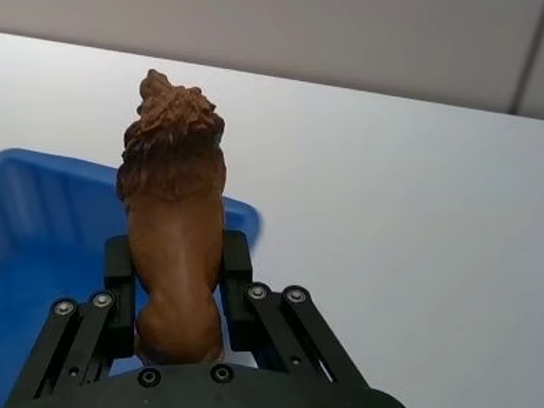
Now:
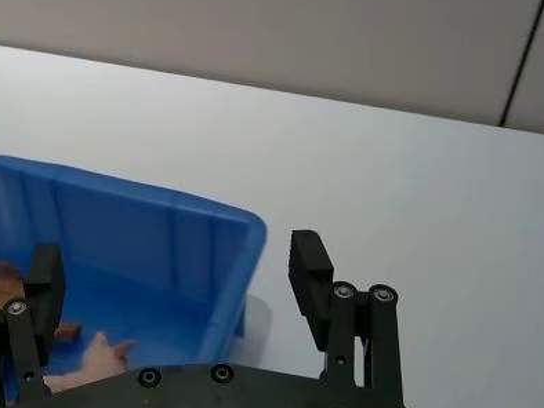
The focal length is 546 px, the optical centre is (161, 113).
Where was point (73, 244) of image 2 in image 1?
[84, 231]
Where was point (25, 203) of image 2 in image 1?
[38, 192]
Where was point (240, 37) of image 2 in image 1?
[246, 27]
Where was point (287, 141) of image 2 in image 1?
[290, 129]
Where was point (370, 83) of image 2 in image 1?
[373, 71]
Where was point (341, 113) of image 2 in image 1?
[344, 101]
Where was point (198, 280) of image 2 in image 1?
hidden
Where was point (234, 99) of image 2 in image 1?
[239, 88]
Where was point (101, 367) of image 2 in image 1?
hidden
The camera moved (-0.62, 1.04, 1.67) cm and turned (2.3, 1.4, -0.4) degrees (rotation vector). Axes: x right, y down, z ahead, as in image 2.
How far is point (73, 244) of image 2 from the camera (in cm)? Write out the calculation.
Match in image 1: (84, 231)
Lens distortion: small
Corrected for the turn = (84, 231) rotated by (-2.3, -1.4, 0.4) degrees = (69, 254)
Shift in y = 254 - 244 = 10 px
Pixels from centre = 254 - 113 = 141 px
Depth = (focal length * move down - pixels from centre * move ahead) / shift = (546 * 1.04 - 141 * 1.67) / 10 = (567.84 - 235.47) / 10 = 332.37 / 10 = 33.2 cm
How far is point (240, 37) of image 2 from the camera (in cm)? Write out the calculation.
Match in image 1: (246, 27)
Lens distortion: small
Corrected for the turn = (246, 27) rotated by (-2.3, -1.4, 0.4) degrees = (232, 50)
Shift in y = 50 - 37 = 13 px
Pixels from centre = 50 - 113 = -63 px
Depth = (focal length * move down - pixels from centre * move ahead) / shift = (546 * 1.04 - (-63) * 1.67) / 13 = (567.84 - (-105.21)) / 13 = 673.05 / 13 = 51.8 cm
